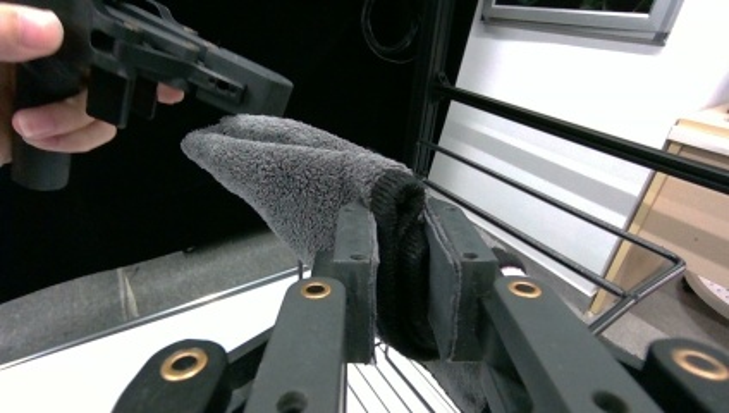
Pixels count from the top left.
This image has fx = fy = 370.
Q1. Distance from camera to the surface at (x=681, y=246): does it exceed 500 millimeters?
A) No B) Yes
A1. B) Yes

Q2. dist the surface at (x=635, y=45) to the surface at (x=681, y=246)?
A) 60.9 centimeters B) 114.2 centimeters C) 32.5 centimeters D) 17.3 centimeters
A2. A) 60.9 centimeters

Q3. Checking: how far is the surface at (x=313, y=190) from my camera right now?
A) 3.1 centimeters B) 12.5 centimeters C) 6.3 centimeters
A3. B) 12.5 centimeters

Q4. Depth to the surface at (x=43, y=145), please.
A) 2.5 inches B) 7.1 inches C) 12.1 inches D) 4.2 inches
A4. B) 7.1 inches

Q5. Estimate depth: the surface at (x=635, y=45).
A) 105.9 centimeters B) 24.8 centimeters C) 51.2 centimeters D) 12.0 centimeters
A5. A) 105.9 centimeters

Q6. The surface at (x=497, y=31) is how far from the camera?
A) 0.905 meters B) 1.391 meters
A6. B) 1.391 meters

